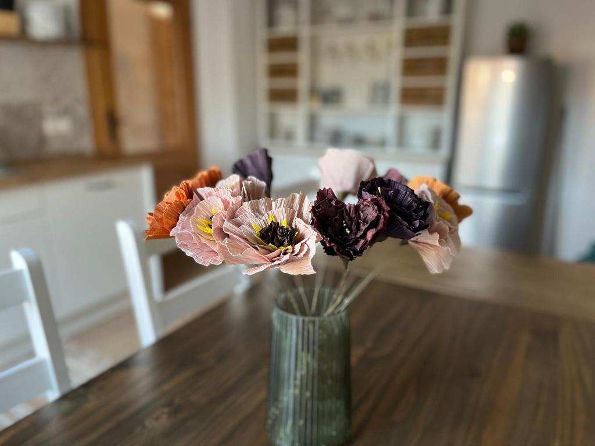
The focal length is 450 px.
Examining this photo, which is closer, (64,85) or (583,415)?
(583,415)

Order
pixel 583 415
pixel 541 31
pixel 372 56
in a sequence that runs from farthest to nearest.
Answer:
pixel 372 56 > pixel 541 31 > pixel 583 415

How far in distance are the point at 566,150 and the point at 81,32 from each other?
11.3ft

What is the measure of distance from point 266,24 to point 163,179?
1.71 metres

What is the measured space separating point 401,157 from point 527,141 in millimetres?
879

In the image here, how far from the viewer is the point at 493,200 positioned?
10.2 feet

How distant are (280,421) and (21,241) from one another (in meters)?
1.98

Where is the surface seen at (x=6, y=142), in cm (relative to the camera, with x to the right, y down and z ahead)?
(-170, -47, 264)

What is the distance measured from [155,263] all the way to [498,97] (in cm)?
243

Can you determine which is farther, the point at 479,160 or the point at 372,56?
the point at 372,56

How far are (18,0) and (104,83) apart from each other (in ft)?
2.15

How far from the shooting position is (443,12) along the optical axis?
336 centimetres

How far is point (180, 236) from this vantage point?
0.59 meters

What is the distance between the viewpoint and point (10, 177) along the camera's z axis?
211cm

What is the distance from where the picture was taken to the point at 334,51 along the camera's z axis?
3.95 meters

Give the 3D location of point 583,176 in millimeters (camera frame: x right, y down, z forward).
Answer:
(2075, -335, 3283)

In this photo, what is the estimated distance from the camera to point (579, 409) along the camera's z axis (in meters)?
0.81

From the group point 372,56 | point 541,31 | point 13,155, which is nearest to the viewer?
point 13,155

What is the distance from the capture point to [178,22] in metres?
3.56

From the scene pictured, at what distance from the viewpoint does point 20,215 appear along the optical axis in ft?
7.07

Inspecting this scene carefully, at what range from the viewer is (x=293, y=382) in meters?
0.67

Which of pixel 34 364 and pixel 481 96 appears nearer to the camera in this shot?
pixel 34 364

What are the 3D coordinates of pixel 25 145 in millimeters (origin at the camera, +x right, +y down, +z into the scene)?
(-1646, -469, 2738)
